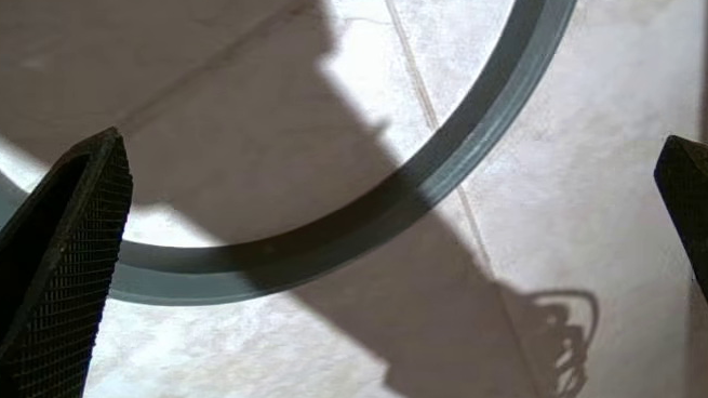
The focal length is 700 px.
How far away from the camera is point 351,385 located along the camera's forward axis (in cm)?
43.2

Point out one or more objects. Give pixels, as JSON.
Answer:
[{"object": "hoop", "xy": [520, 76]}]

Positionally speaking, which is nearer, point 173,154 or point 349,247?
point 173,154

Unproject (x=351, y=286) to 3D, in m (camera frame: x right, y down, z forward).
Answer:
(-0.001, 0.046, 0.371)

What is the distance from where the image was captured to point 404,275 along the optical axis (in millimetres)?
391

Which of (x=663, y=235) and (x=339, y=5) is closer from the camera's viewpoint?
(x=339, y=5)

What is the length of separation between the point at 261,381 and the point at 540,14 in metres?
0.237

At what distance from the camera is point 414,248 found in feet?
1.252

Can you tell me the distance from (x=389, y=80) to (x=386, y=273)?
0.123m

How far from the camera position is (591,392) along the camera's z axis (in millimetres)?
667

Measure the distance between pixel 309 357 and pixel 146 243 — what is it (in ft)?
0.464

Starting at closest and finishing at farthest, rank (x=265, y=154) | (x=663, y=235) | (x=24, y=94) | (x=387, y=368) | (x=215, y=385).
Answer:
1. (x=24, y=94)
2. (x=265, y=154)
3. (x=215, y=385)
4. (x=387, y=368)
5. (x=663, y=235)

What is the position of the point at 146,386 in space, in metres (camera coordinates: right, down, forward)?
(-0.100, 0.090, 0.337)

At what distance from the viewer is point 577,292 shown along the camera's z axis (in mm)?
519

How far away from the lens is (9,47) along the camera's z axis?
0.211m

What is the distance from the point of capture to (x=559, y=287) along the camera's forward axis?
0.499 metres

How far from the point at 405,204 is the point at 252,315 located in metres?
0.093

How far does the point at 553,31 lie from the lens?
12.19 inches
